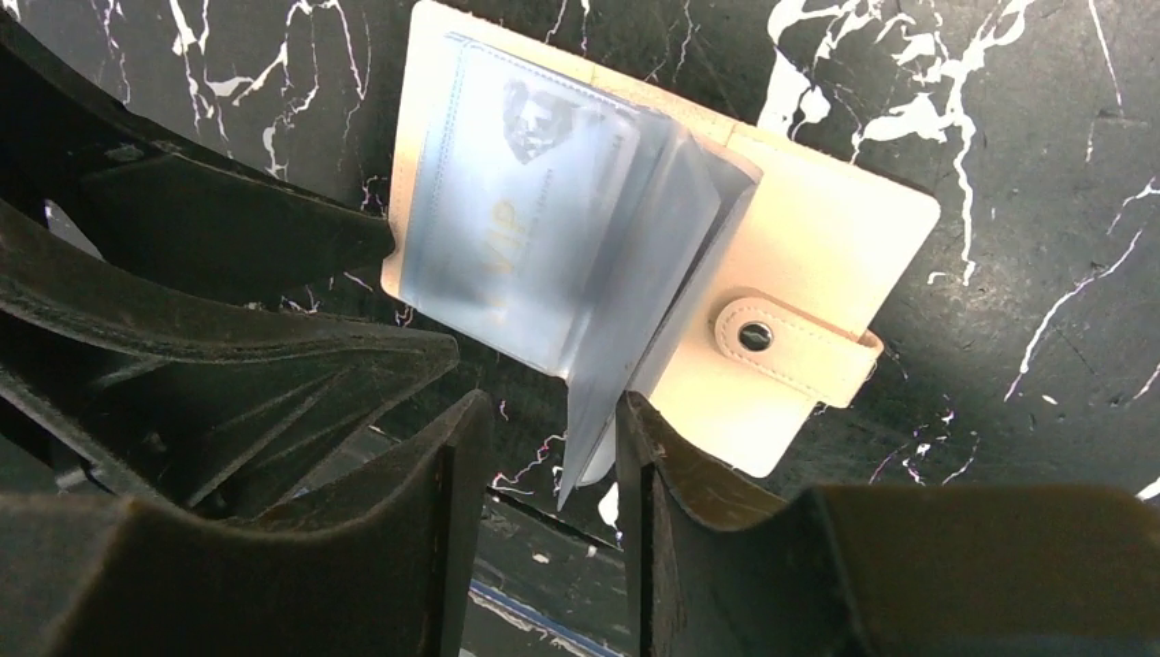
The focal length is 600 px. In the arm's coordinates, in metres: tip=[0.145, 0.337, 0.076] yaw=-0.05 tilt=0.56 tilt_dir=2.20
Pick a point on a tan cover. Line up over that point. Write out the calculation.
Tan cover: pixel (835, 225)
Spot straight below the gripper: (603, 336)
Gap right in the picture ≈ 0.061 m
Gap up in the picture ≈ 0.038 m
Picture right, in the arm's axes = (cos(yaw), sin(yaw)) = (cos(-0.05), sin(-0.05)) = (0.999, -0.050)
Picture up, in the arm's axes = (-sin(yaw), cos(yaw)) = (0.050, 0.999)
Move = gap right × picture right + gap up × picture up = 0.061 × (0.999, -0.050) + 0.038 × (0.050, 0.999) = (0.063, 0.035) m
Target = tip + move = (0.145, 0.337) + (0.063, 0.035) = (0.208, 0.372) m
Length of the move = √(0.063² + 0.035²) = 0.072 m
Lined up to begin with (within 0.02 m)? 0.072 ≥ 0.02, so no
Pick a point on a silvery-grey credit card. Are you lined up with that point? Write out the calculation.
Silvery-grey credit card: pixel (534, 137)
Spot straight below the gripper: (603, 336)
Gap right in the picture ≈ -0.025 m
Gap up in the picture ≈ 0.057 m
Picture right, in the arm's axes = (cos(yaw), sin(yaw)) = (cos(-0.05), sin(-0.05)) = (0.999, -0.050)
Picture up, in the arm's axes = (-sin(yaw), cos(yaw)) = (0.050, 0.999)
Move = gap right × picture right + gap up × picture up = -0.025 × (0.999, -0.050) + 0.057 × (0.050, 0.999) = (-0.022, 0.058) m
Target = tip + move = (0.145, 0.337) + (-0.022, 0.058) = (0.123, 0.395) m
Length of the move = √((-0.022)² + 0.058²) = 0.062 m
Lined up (within 0.02 m)? 0.062 ≥ 0.02, so no
